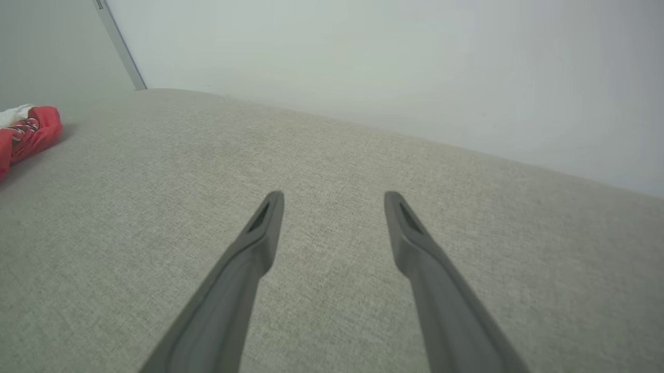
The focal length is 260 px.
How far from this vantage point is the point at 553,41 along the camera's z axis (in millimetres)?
313

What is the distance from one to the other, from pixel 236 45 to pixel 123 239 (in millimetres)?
512

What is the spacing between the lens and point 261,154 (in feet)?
0.91

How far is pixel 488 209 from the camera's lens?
0.687ft

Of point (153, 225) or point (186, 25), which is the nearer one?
point (153, 225)

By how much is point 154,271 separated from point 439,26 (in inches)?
17.71

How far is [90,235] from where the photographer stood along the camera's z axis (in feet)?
0.65

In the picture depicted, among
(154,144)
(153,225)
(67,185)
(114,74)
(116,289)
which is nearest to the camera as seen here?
(116,289)

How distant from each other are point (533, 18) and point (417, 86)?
0.558 feet

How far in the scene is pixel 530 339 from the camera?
0.437ft

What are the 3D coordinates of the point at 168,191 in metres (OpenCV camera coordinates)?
(-0.152, 0.007, 0.235)

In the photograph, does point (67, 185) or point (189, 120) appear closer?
point (67, 185)

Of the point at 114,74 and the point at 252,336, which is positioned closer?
the point at 252,336

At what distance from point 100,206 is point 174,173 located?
67 millimetres

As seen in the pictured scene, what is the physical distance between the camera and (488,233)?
0.19 m

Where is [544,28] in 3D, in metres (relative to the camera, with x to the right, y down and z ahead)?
(0.276, -0.199, 0.310)

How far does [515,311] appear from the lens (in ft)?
0.48

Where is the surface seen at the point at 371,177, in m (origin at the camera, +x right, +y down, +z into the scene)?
(0.040, -0.006, 0.244)

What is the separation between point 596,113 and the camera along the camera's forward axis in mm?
331

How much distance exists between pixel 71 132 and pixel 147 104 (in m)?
0.12

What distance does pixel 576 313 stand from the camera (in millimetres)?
143

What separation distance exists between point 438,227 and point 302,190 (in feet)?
0.39

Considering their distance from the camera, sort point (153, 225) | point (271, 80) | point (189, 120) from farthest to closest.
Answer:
point (271, 80)
point (189, 120)
point (153, 225)
